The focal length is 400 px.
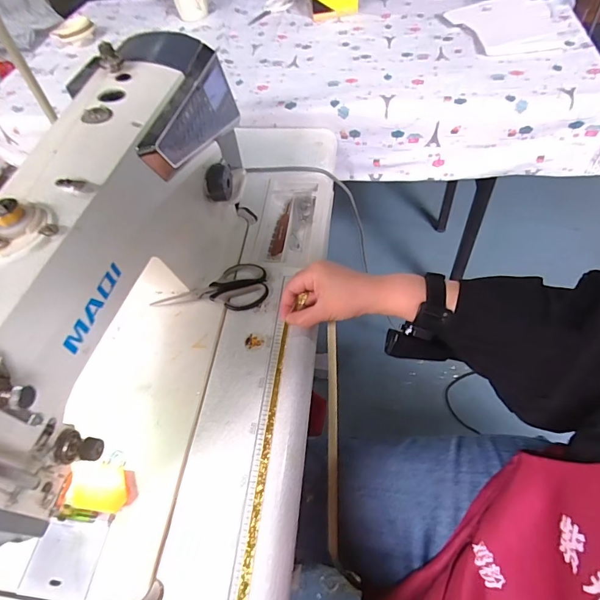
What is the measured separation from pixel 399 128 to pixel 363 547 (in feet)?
2.064

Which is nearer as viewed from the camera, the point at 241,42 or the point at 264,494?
the point at 264,494

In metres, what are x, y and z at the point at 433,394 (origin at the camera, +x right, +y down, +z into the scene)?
(0.366, 0.259, 1.090)

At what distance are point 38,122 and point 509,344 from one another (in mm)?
948

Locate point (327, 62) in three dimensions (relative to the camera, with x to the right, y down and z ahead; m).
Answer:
(0.054, -0.460, 0.773)

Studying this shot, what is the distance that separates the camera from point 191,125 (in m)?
0.429

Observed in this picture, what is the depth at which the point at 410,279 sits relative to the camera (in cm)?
44.5

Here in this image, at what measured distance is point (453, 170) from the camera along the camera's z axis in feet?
2.415

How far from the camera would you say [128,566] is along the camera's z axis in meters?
0.352

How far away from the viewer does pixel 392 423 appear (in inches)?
42.97

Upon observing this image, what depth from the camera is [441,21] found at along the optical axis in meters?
0.826

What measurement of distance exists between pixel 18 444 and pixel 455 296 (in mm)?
398

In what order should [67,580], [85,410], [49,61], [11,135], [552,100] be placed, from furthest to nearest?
[49,61], [11,135], [552,100], [85,410], [67,580]

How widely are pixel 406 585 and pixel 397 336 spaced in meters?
0.277

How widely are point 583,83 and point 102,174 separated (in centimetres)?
73.8

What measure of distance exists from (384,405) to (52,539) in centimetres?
87.4

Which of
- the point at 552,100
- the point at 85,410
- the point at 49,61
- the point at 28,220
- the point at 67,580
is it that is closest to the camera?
the point at 28,220

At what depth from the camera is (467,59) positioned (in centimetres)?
72.1

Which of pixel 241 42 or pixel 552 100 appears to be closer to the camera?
pixel 552 100

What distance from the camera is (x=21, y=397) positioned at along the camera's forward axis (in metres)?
0.222

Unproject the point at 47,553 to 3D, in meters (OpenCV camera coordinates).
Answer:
(-0.228, 0.229, 0.360)

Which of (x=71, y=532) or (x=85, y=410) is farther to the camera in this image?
(x=85, y=410)

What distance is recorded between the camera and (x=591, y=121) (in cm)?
63.7
